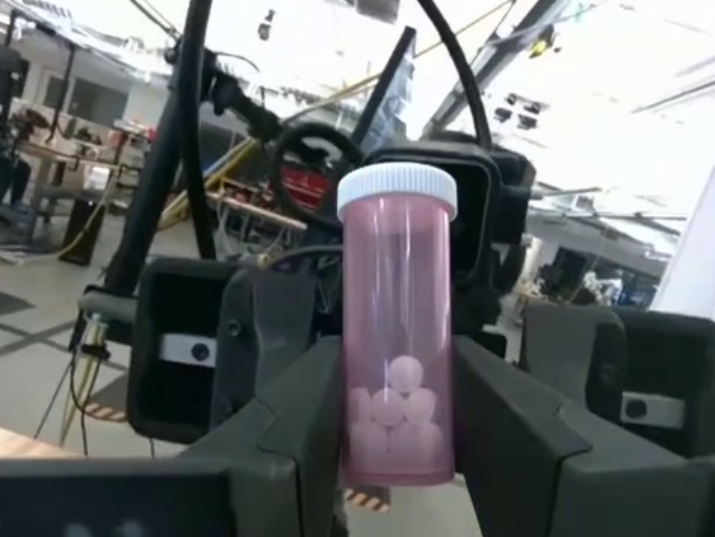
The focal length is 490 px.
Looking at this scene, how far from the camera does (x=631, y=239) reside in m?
4.550

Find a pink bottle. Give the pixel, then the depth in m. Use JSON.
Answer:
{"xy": [395, 336], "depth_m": 0.093}

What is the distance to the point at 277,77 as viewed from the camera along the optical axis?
4.615 meters

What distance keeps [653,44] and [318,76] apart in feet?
8.747

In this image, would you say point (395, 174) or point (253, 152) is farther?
point (253, 152)

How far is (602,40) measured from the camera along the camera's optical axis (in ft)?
11.212

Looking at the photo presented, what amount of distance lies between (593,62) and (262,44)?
2.879m

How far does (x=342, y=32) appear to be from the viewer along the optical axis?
4.354 metres

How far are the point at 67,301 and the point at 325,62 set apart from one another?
2955 millimetres

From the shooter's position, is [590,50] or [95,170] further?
[95,170]

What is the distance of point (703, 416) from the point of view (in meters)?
0.139

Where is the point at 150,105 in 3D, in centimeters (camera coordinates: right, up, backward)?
(-204.6, 161.1, -478.8)

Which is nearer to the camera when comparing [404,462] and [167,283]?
[404,462]

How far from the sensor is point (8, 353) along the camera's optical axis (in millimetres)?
2264

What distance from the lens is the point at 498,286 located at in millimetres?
165

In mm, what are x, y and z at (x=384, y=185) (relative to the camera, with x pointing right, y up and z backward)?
(5, 16, -97)

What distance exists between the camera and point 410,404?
9.0 centimetres

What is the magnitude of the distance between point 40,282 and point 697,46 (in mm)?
4548
